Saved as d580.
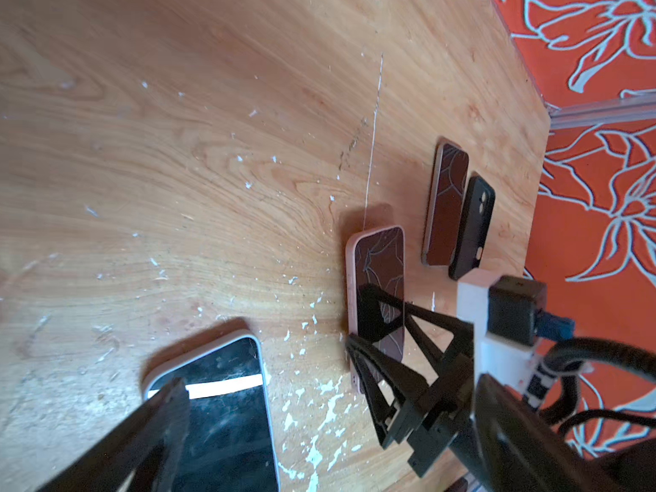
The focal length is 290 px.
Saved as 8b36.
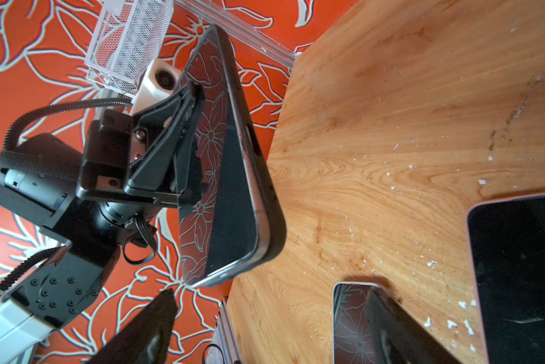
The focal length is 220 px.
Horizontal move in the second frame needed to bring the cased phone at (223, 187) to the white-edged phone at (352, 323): right.
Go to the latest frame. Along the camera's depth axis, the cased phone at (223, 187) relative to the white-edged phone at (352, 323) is closer.
